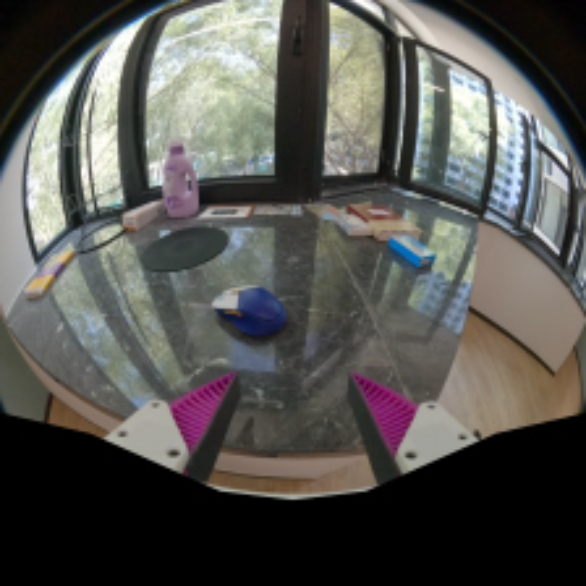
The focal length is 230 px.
toward the pink bottle, the camera-relative depth direction for the mouse: farther
The vertical direction in the picture that takes the mouse to the pink bottle is up.
Answer: to be horizontally centred in the photo, the pink bottle moves right.
